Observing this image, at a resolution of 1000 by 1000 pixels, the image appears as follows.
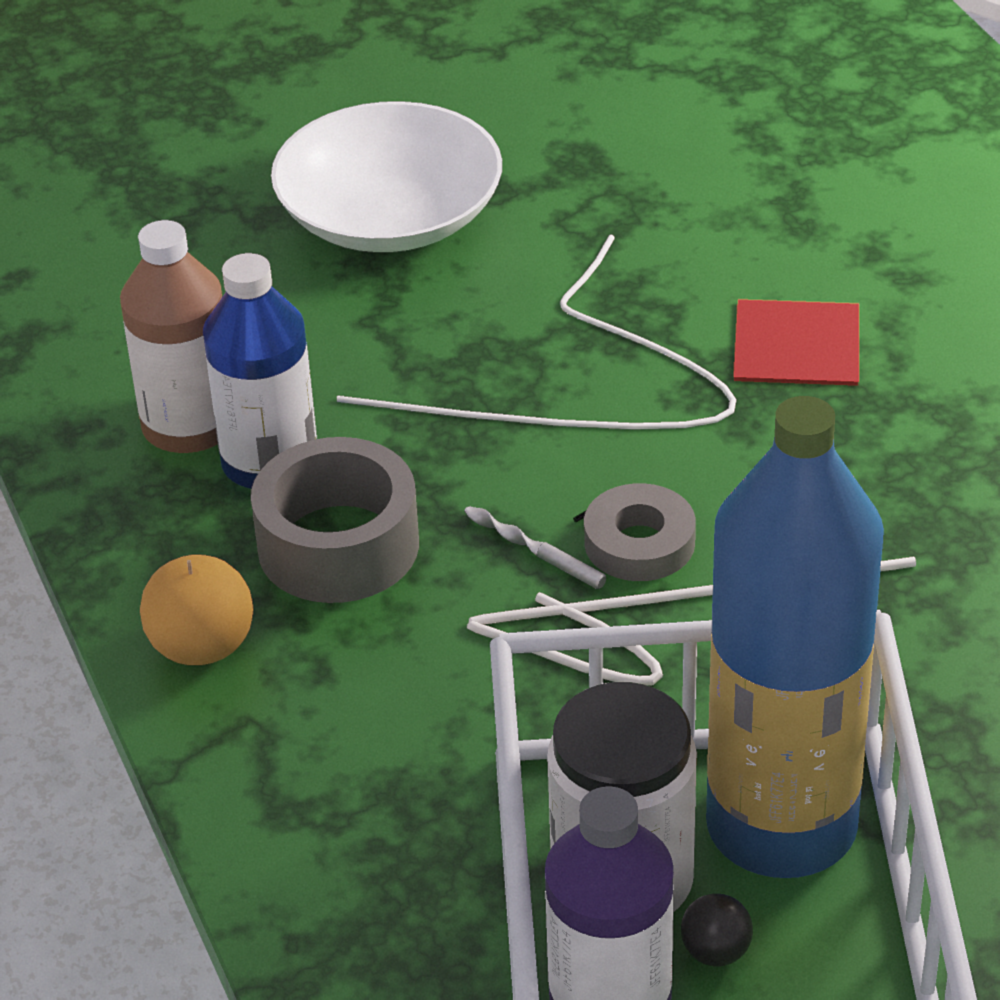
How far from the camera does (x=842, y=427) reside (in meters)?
1.812

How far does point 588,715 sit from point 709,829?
14.2 centimetres

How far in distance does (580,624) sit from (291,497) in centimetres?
21.2

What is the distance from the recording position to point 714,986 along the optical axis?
4.845ft

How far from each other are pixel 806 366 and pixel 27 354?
547mm

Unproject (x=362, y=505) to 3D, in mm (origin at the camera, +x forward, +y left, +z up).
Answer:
(1768, 90, -4)

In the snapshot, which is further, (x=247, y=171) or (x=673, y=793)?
(x=247, y=171)

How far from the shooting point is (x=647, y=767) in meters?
1.428

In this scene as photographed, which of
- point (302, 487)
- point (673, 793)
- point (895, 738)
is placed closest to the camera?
point (673, 793)

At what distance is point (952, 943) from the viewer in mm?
1362

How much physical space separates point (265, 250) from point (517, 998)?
2.576 ft

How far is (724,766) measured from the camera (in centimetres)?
149.5

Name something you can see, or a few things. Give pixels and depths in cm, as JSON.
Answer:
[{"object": "tile", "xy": [797, 342], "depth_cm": 187.4}]

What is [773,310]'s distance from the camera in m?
1.901

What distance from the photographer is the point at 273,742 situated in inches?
63.78

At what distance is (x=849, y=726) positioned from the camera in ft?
4.794

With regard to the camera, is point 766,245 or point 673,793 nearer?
point 673,793

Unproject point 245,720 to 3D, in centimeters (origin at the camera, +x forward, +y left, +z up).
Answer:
(163.4, 15.5, -13.4)
